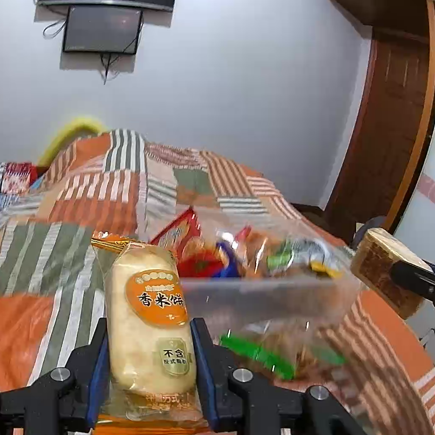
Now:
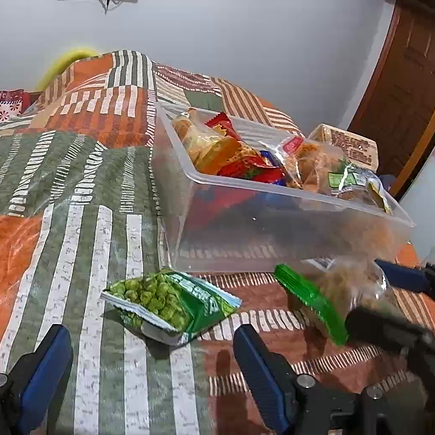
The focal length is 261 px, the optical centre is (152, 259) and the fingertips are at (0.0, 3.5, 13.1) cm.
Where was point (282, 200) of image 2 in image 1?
[226, 287]
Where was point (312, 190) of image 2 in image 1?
[255, 271]
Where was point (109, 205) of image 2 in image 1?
[102, 289]
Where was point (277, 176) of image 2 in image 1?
[226, 264]
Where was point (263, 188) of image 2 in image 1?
[208, 282]
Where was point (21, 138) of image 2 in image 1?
[34, 228]
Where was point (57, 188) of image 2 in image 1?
[64, 275]
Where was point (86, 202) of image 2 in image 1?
[86, 287]
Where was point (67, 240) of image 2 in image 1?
[72, 315]
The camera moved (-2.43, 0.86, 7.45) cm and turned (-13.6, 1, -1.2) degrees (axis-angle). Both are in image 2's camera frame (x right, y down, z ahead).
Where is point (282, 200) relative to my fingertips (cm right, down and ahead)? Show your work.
In image 1: (226, 287)
Lens distortion: too large to triangulate
Depth: about 12.9 cm
Right of the camera: about 7.2 cm
Down from the camera: about -3.3 cm
Offset = (right, down, depth) - fingertips = (7.2, -3.3, 12.9) - (0.0, 3.5, 13.1) = (7.2, -6.8, -0.2) cm
Between the fingers? no
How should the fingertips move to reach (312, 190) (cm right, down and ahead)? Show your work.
In image 1: (255, 271)
Lens distortion: too large to triangulate
Depth: about 16.3 cm
Right of the camera: about 11.9 cm
Down from the camera: about -5.2 cm
Offset = (right, down, depth) - fingertips = (11.9, -5.2, 16.3) - (0.0, 3.5, 13.1) = (11.9, -8.7, 3.2) cm
Between the fingers? no
